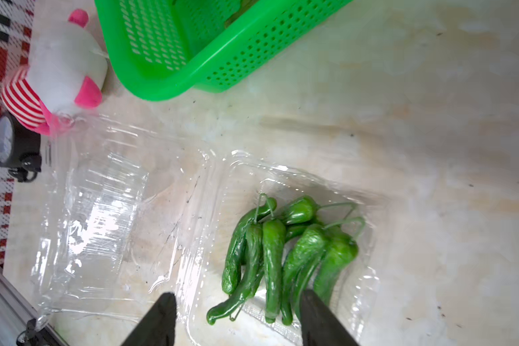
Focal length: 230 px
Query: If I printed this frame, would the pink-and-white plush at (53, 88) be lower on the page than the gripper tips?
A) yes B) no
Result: B
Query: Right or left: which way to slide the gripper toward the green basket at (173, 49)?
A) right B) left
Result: B
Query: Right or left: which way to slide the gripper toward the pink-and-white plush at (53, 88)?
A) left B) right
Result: A
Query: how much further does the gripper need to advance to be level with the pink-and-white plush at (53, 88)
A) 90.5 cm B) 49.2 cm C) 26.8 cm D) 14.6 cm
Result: C
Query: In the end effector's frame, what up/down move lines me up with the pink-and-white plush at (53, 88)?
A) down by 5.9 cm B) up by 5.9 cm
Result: B
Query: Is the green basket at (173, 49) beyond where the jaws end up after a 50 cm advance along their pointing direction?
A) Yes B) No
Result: B
